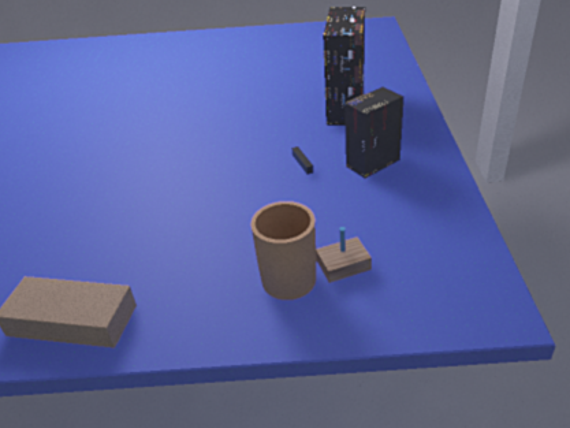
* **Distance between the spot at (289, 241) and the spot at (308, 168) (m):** 0.29 m
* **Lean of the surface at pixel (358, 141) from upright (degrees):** 0 degrees
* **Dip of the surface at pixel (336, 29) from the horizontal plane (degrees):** 2 degrees
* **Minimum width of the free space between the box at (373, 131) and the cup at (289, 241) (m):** 0.21 m
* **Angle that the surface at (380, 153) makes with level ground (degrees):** 90 degrees
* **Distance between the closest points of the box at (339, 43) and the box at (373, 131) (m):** 0.09 m
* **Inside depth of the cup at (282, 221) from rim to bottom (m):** 0.10 m
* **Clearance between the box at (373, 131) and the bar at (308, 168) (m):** 0.06 m
